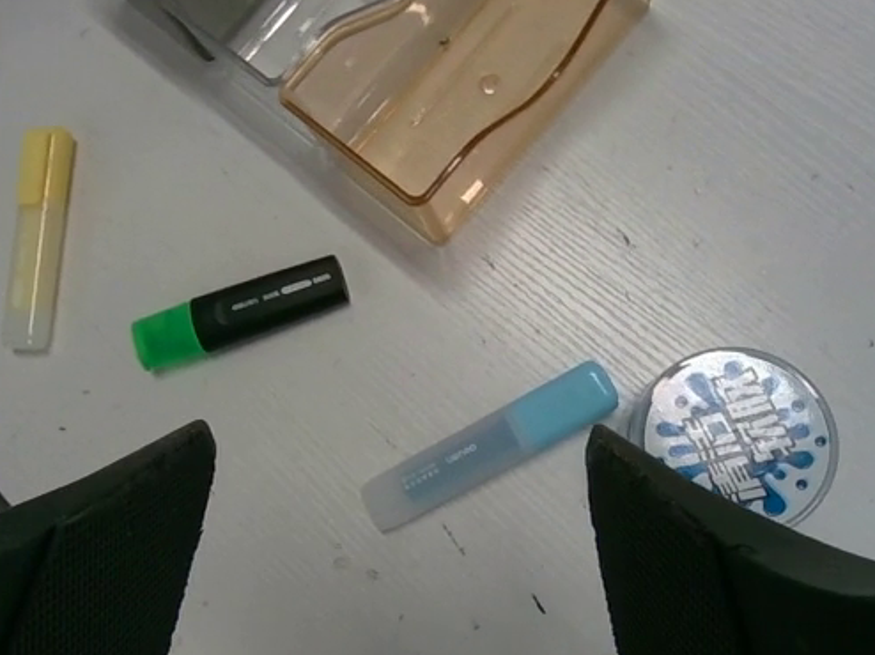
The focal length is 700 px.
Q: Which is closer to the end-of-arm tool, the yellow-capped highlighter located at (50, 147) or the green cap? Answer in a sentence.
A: Of the yellow-capped highlighter and the green cap, the one the claw is nearest to is the green cap.
